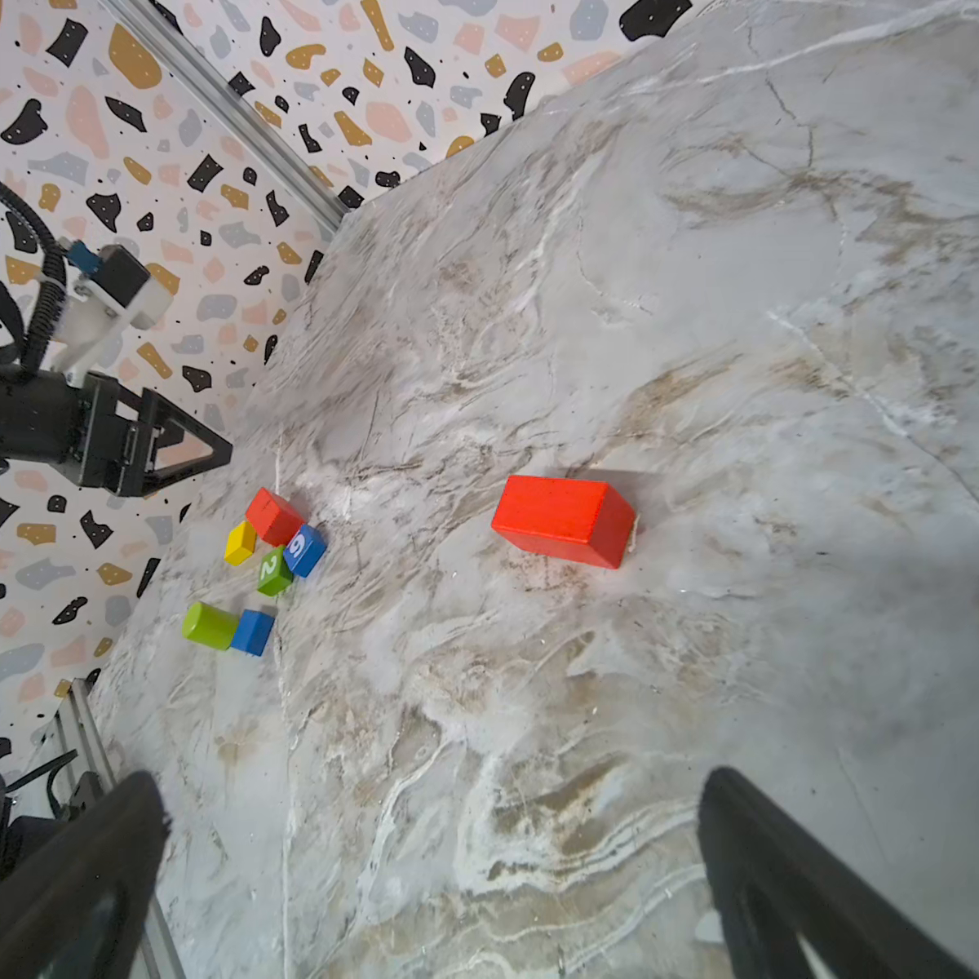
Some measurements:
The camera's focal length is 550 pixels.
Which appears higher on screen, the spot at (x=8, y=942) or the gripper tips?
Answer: The gripper tips
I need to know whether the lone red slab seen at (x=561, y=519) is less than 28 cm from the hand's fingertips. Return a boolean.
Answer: True
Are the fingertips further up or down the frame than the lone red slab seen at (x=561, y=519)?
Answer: Down
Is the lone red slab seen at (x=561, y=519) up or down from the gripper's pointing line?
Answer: Down
